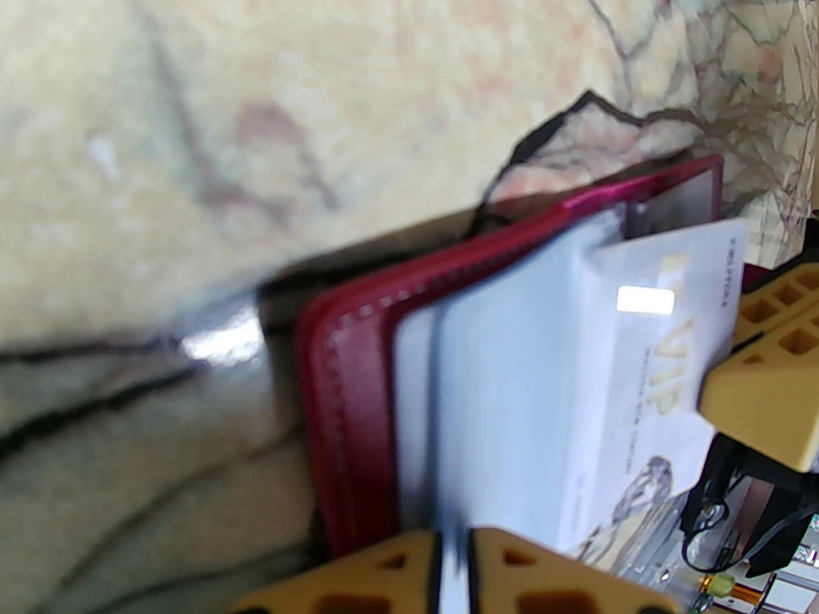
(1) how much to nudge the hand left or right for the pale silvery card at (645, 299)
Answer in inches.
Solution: 1.9 in right
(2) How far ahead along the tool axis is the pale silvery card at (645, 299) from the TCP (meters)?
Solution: 0.040 m
